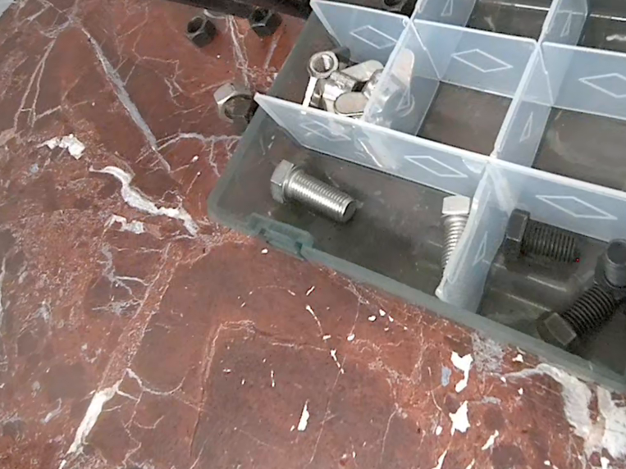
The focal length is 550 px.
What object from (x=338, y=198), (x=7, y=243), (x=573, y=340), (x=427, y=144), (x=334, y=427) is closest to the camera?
(x=573, y=340)

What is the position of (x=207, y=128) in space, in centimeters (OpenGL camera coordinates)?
(-7.1, 7.2, -41.5)

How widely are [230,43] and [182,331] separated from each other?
0.684 feet

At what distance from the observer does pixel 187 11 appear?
481mm

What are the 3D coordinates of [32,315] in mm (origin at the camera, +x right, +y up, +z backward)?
(-183, -48, -428)

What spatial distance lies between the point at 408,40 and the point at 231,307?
178 mm

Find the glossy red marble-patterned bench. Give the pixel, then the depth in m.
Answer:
(251, 409), 0.319 m

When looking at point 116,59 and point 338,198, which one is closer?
point 338,198

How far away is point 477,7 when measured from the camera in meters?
0.34

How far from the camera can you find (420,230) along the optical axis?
0.30 metres

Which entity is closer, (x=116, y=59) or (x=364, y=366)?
(x=364, y=366)

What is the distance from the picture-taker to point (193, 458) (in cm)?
32.6

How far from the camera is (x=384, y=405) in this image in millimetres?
283

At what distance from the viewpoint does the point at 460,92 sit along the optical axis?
0.32 metres

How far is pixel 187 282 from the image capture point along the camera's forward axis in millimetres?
373

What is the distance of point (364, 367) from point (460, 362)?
0.05 m

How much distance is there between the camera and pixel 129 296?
1.287 ft

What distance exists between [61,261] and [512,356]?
0.32 meters
